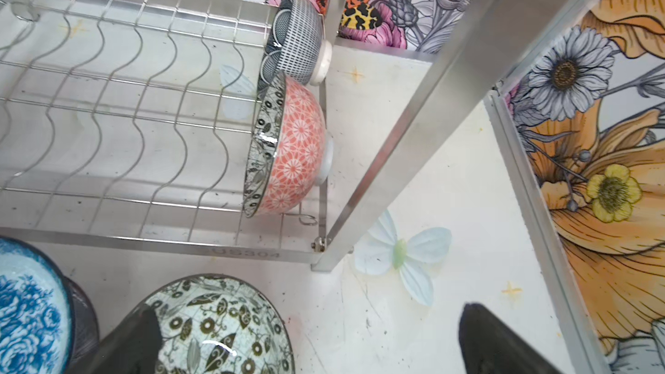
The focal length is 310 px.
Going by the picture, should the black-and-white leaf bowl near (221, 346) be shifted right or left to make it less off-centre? right
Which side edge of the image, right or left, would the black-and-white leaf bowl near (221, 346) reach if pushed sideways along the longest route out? right
